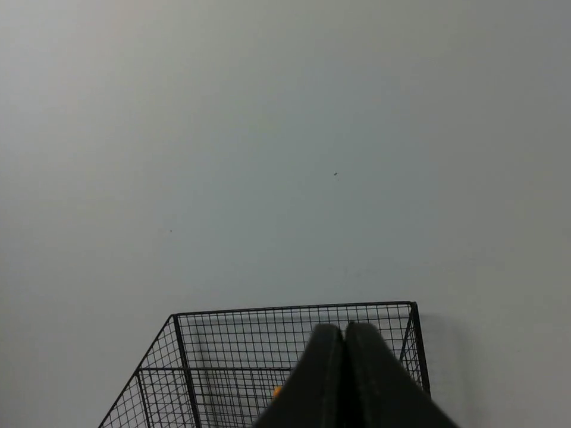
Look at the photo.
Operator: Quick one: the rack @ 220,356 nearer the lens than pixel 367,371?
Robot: no
